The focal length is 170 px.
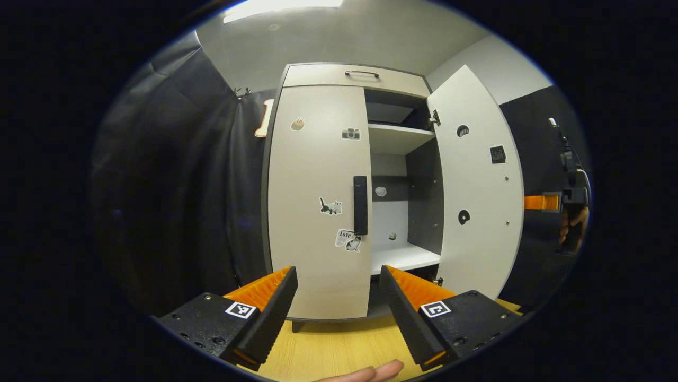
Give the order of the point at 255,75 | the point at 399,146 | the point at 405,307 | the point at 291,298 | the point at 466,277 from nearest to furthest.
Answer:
the point at 405,307, the point at 291,298, the point at 466,277, the point at 399,146, the point at 255,75

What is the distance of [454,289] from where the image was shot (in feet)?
1.067

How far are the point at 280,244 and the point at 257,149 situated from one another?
2.361ft

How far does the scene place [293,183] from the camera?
40.1cm

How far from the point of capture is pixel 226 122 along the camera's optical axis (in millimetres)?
772

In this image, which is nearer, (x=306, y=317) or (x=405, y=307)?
(x=405, y=307)

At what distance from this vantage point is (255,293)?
0.291 ft

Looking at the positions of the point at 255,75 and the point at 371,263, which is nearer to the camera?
the point at 371,263

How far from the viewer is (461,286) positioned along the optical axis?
0.300m

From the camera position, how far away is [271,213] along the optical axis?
39.2cm

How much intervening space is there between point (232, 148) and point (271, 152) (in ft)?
2.209

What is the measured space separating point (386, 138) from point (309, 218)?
38.8 centimetres

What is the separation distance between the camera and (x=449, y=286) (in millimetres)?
349

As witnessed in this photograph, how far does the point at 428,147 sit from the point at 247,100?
115.1 cm

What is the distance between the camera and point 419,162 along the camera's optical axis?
613mm

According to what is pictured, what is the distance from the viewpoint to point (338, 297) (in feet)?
1.291

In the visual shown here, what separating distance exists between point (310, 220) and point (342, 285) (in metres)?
0.223

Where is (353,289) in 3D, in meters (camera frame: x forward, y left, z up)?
(0.398, -0.038, -0.300)

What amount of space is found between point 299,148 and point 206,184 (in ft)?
1.983

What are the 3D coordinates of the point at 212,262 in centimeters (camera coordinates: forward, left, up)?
(60.5, 63.5, -39.4)

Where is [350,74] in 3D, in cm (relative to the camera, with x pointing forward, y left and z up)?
(44.4, -3.8, 46.6)

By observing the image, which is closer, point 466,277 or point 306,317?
point 466,277

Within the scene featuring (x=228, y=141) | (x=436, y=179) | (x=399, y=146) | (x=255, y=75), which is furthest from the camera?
(x=255, y=75)
